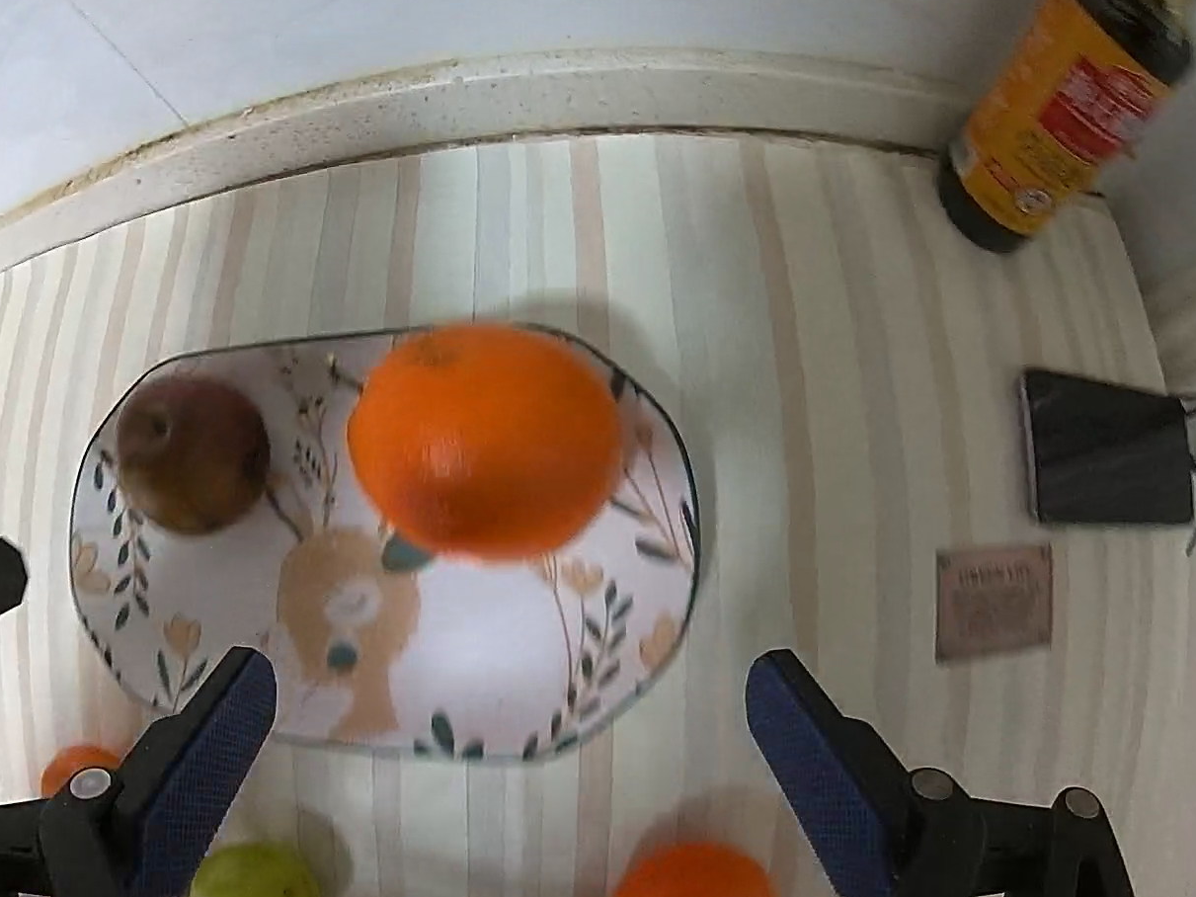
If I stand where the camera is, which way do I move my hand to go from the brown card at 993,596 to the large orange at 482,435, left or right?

left

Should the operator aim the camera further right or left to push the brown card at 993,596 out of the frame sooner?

left

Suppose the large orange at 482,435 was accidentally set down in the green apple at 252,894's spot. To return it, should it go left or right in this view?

right

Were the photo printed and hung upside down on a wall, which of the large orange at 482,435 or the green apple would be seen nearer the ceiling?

the green apple

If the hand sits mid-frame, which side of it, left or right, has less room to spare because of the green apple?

left

